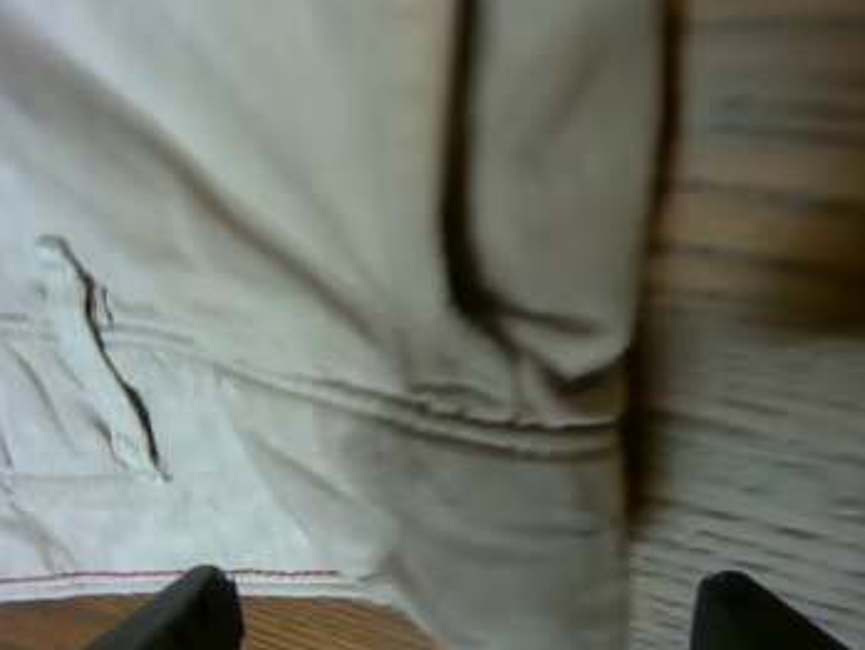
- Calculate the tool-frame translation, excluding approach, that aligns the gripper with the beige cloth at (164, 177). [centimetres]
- It's 5.8cm left and 3.2cm up in the gripper's frame.
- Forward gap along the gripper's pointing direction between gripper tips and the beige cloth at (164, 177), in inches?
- About 3.1in.
